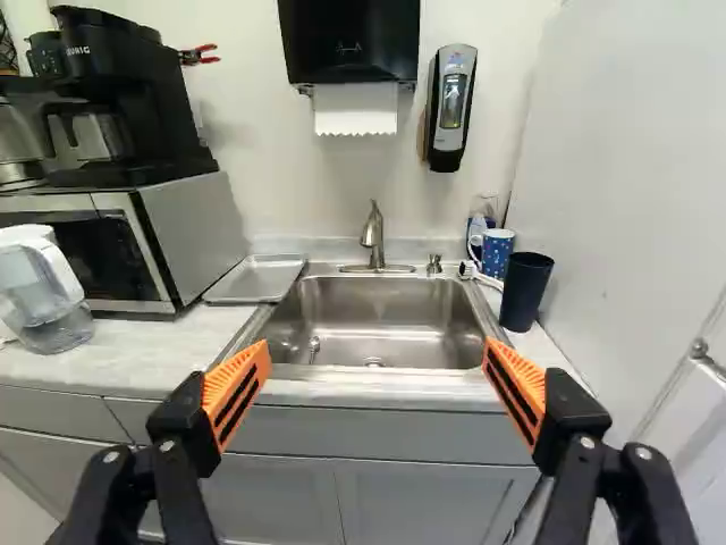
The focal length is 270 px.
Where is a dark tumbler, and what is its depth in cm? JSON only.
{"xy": [530, 269], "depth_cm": 55.1}
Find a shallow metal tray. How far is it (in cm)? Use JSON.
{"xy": [263, 278], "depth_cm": 87.4}
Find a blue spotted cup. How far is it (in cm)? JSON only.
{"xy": [497, 246], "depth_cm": 80.1}
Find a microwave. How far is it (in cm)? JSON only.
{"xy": [144, 249], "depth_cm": 59.4}
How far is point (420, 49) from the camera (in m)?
0.724
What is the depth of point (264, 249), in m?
1.017
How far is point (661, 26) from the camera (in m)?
0.338
